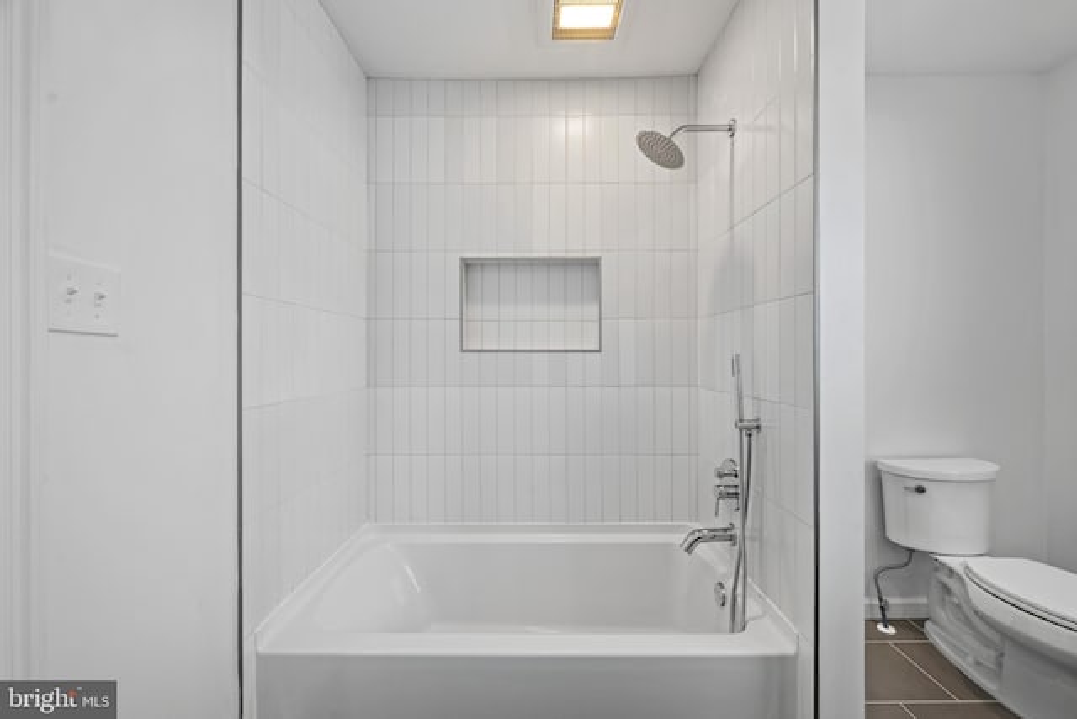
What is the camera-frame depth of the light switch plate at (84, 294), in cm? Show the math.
Opposite edges: (81, 259), (81, 334)
True size parallel to the image plane ≈ 11.5 cm
Apparent size = 334 − 259 = 75 px
Focal length ≈ 610 px
Depth = focal length × true size / apparent size = 610 × 11.5 / 75 = 93.5 cm
